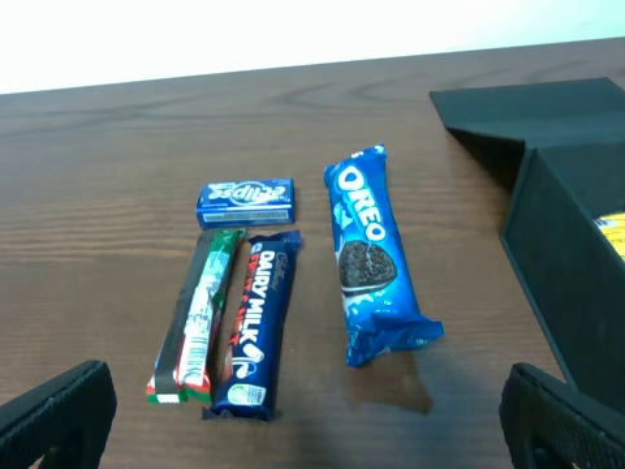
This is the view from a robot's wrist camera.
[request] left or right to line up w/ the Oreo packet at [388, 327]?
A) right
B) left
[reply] A
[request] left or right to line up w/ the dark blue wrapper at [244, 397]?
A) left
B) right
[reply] A
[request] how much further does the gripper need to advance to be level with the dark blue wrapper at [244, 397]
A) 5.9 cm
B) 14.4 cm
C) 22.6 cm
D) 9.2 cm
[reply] D
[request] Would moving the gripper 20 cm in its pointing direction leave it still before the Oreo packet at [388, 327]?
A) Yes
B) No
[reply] B
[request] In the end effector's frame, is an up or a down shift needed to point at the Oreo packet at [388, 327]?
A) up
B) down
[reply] B
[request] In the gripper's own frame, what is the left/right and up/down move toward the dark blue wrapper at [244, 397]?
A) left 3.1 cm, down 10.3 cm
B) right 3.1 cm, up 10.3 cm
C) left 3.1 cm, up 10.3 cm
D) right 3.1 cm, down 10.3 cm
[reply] A
